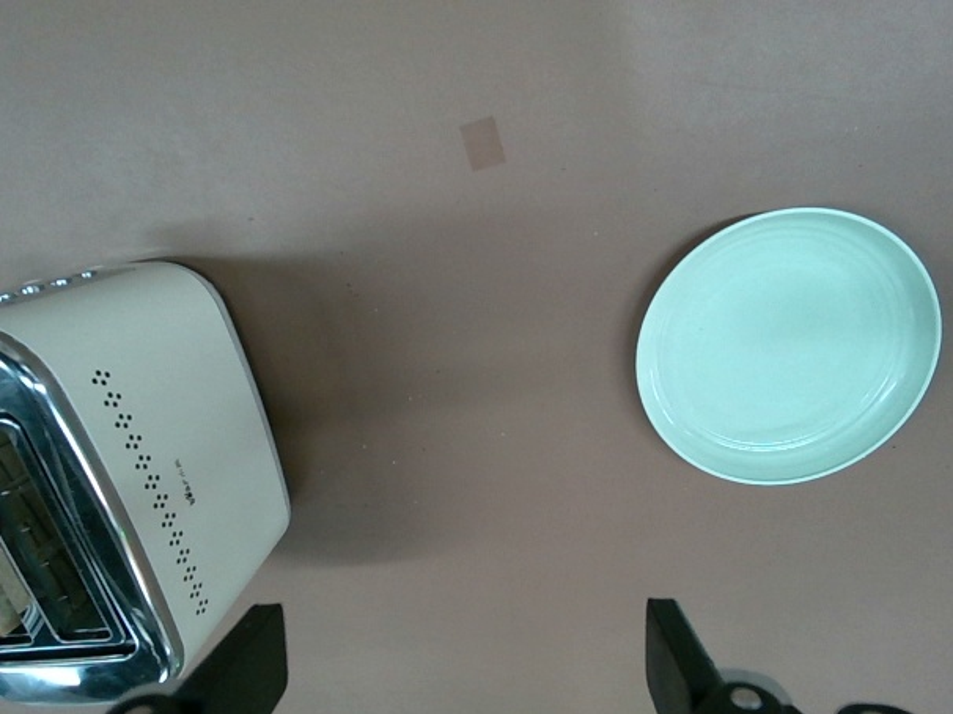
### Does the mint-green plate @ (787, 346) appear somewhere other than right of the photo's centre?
no

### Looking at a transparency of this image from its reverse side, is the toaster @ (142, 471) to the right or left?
right

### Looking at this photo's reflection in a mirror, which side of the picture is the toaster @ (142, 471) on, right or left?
right

